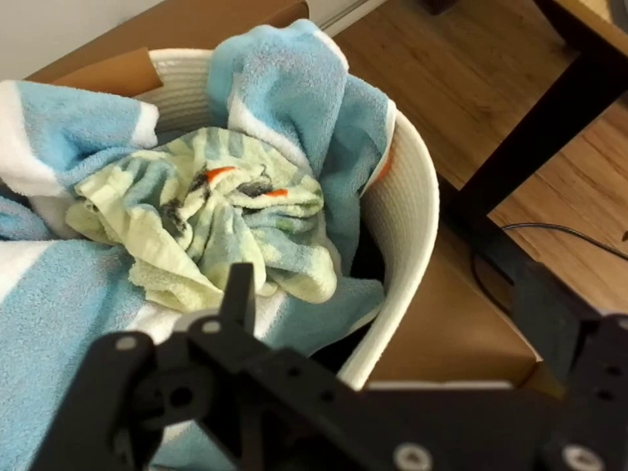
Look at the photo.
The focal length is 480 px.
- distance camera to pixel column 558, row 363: 5 in
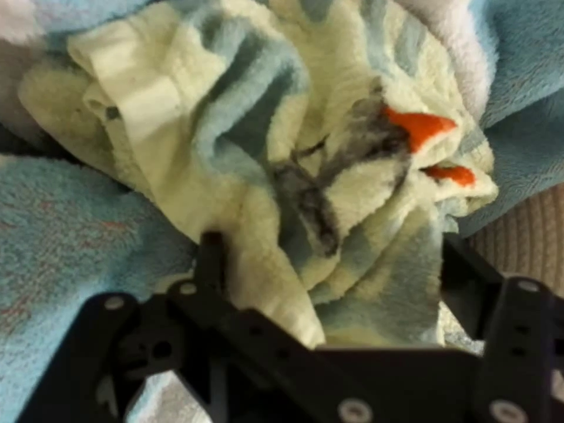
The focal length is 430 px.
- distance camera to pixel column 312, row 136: 6 in
